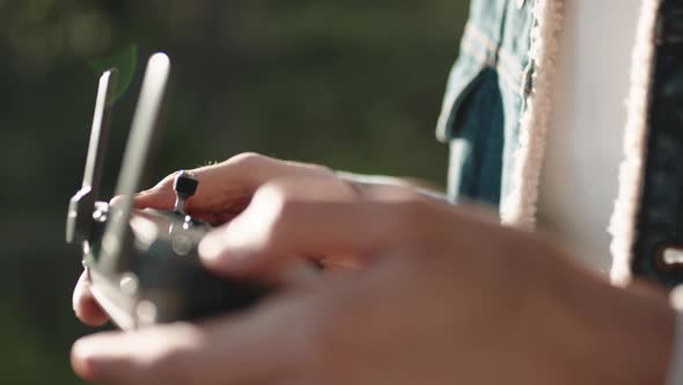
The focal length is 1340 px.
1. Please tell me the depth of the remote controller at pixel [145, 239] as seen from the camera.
About 59cm from the camera.
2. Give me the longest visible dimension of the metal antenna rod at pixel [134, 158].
About 10cm, I think.
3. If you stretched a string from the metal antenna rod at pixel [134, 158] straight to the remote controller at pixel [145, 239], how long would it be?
The distance is about 4cm.
